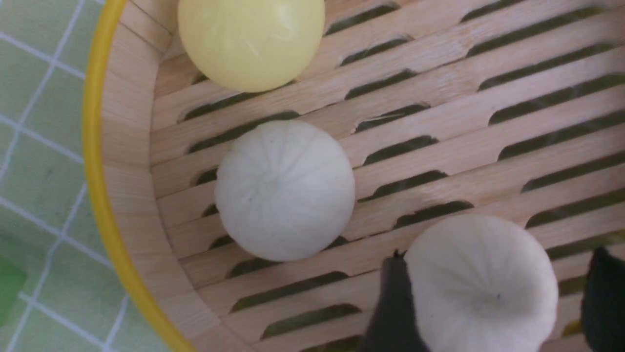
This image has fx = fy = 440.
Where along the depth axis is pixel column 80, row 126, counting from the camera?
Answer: 0.237 m
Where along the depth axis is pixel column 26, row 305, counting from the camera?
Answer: 0.236 m
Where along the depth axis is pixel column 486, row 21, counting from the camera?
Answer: 0.178 m
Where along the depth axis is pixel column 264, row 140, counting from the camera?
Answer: 0.156 m
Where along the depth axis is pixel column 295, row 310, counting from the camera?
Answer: 0.185 m
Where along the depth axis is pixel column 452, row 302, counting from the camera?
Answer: 0.142 m
